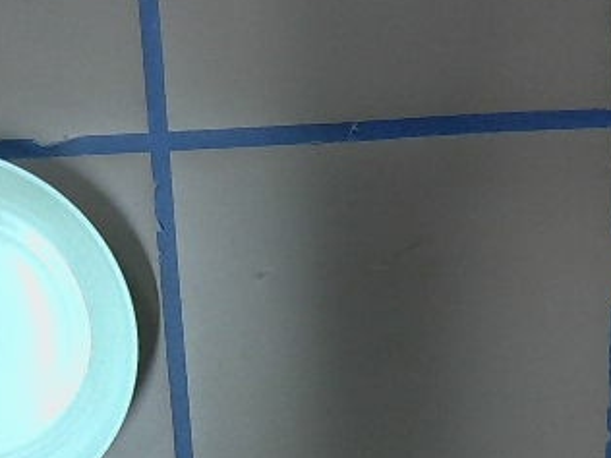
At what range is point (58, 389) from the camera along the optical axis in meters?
0.478

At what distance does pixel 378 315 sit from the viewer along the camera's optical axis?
478 mm

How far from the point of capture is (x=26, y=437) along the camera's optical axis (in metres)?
0.480

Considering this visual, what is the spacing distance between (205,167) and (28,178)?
8.7 cm

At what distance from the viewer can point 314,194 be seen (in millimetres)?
468

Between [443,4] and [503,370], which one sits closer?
[443,4]

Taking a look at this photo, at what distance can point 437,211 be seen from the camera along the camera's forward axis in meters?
0.470

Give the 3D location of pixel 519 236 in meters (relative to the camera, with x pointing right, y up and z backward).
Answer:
(0.111, -0.004, -0.472)

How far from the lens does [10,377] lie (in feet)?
1.565

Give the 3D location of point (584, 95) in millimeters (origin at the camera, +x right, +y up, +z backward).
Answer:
(141, 67, -462)

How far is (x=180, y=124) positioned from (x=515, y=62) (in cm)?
17.1

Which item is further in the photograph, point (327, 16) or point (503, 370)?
point (503, 370)

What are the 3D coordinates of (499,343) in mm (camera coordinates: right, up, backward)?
(104, -61, -481)

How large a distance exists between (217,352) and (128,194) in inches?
3.76

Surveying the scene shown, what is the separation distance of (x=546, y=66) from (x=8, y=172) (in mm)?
271

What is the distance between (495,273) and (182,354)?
0.172m

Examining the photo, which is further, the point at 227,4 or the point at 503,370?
the point at 503,370

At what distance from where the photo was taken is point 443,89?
46.1 cm

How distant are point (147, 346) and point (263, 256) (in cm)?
7.9

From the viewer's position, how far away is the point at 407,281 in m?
0.475

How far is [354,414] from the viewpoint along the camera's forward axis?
1.598 feet
